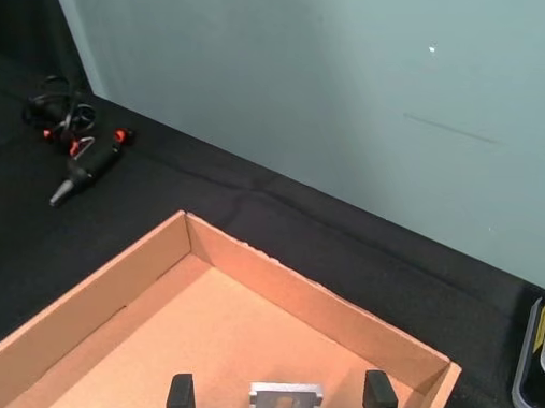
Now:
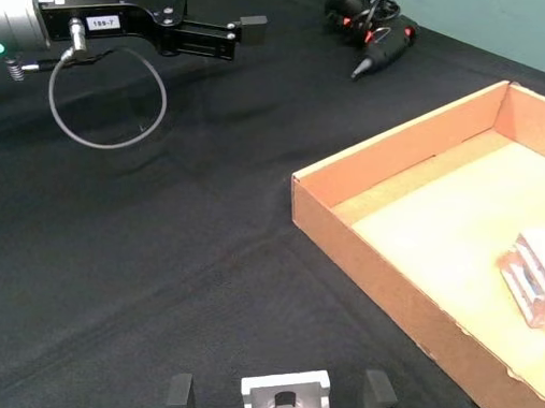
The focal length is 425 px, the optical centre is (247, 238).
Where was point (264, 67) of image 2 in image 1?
out of view
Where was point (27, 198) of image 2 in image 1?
out of view
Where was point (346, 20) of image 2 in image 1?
[46, 132]
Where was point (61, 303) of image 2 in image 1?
out of view
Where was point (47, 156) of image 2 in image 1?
out of view
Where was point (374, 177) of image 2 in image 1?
[42, 366]
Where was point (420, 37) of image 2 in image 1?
[141, 131]
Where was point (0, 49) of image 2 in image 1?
out of view
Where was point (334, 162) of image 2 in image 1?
out of view
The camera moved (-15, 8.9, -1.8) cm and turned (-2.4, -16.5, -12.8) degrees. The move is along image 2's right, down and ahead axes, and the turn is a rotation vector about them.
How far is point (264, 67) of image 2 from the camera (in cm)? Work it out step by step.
In image 1: out of view, so can't triangulate
Estimated depth ≈ 45.1 cm
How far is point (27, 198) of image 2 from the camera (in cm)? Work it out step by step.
In image 1: out of view, so can't triangulate
Estimated depth ≈ 32.4 cm
